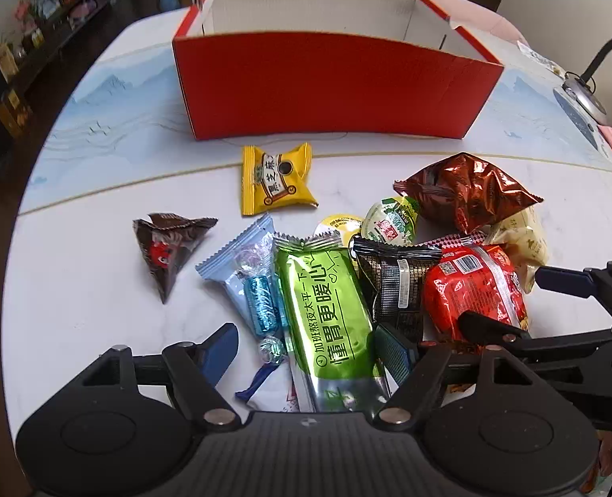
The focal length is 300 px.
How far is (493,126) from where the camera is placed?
31.1 cm

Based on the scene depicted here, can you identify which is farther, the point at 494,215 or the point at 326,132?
the point at 326,132

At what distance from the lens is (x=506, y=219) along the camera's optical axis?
7.65 inches

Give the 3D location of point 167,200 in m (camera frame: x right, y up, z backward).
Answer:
(-0.112, 0.039, -0.221)

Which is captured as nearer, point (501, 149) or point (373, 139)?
point (373, 139)

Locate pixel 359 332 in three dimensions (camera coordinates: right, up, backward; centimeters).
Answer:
(2.9, -4.5, -15.3)

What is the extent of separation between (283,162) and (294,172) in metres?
0.01

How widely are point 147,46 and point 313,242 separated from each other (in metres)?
0.44

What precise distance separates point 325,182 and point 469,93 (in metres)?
0.17

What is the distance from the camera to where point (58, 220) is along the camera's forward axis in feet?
0.67

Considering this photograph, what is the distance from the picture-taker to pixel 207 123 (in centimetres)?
23.3

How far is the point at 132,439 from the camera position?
0.04 m

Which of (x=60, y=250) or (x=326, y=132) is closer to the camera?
(x=60, y=250)

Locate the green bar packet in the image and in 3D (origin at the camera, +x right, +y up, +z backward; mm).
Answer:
(327, 305), at (11, -31, -158)

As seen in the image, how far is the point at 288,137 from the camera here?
0.26 m

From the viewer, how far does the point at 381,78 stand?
0.21 meters

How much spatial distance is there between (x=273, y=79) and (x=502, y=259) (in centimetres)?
21.9

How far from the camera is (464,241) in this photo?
204 mm
